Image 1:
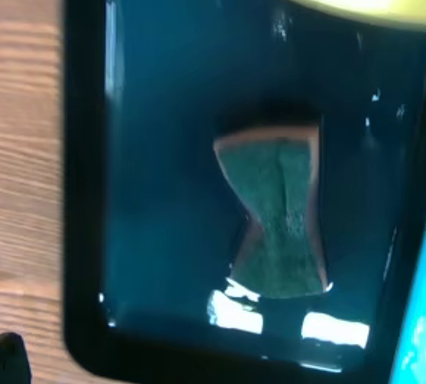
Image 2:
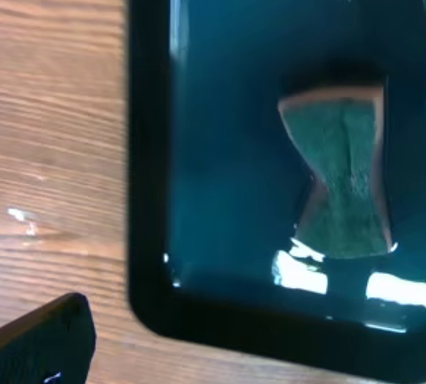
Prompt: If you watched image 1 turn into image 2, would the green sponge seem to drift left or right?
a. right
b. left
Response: a

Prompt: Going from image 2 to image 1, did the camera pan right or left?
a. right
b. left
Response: a

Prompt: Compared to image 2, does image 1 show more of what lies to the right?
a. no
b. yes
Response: b

